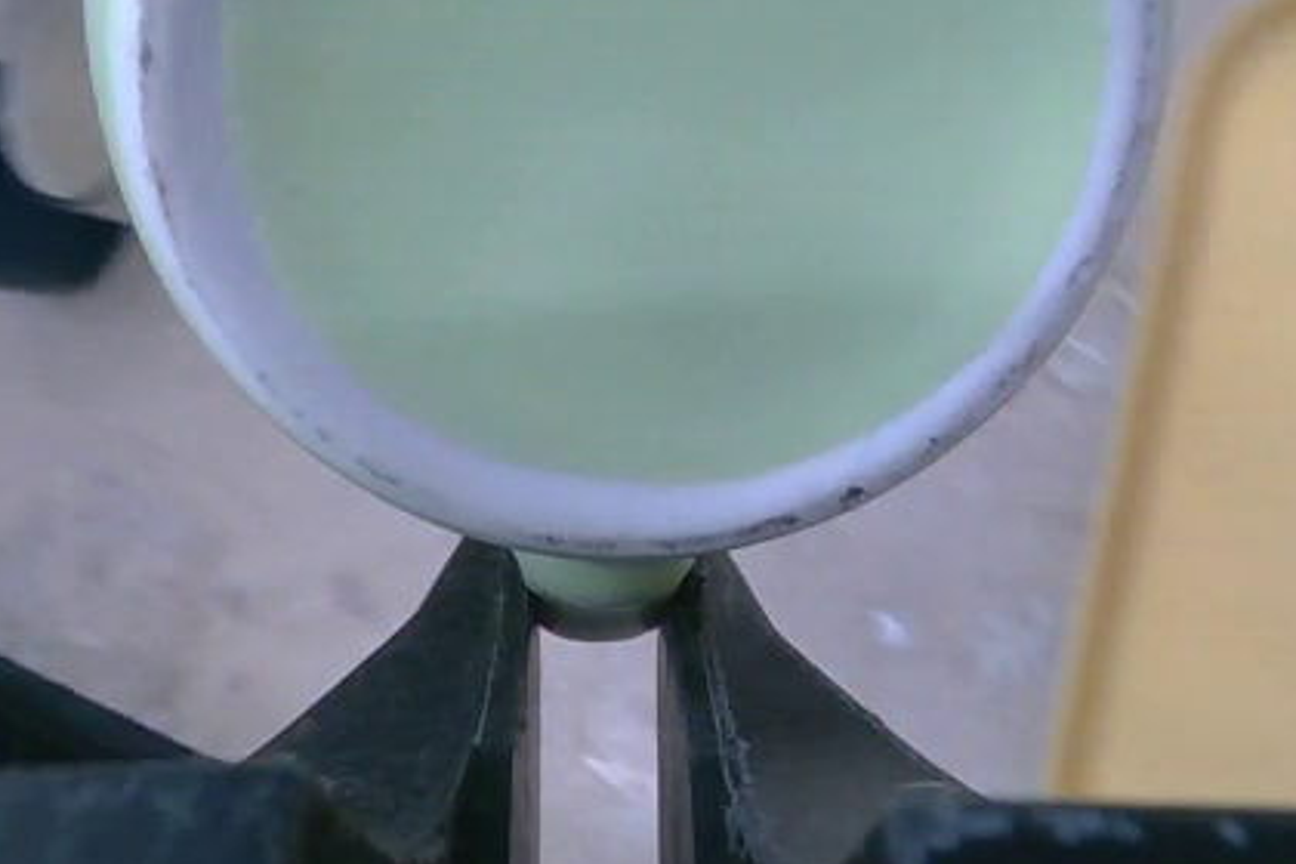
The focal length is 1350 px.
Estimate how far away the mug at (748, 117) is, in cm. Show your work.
True size ≈ 6.2 cm
Edge pixels: (103, 117), (1158, 117)
Size in the image = 1158 − 103 = 1055 px
Depth = focal length × true size ÷ size in the image = 1350 × 6.2 ÷ 1055 = 7.9 cm
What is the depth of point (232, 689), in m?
0.463
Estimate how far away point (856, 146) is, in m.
0.080
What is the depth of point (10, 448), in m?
0.548
